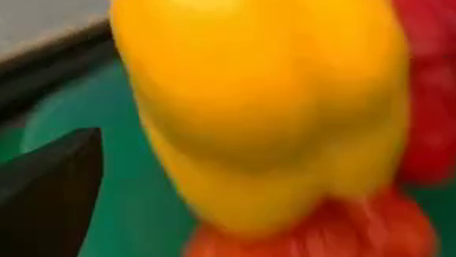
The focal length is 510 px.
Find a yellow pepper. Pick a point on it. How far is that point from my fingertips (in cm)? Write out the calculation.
Where the fingertips would meet: at (291, 152), depth ≈ 11.0 cm
Yellow pepper: at (262, 44), depth ≈ 9.0 cm
Ahead = object depth - fingertip depth = 9.0 - 11.0 = -2.0 cm
Right of the fingertips ≈ -0.7 cm
Down from the fingertips ≈ -2.2 cm
Distance = √(ahead² + right² + down²) = √((-2.0)² + (-0.7)² + (-2.2)²) = 3.1 cm
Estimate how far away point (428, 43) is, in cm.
14.7
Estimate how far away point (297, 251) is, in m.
0.117
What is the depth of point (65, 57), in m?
0.222
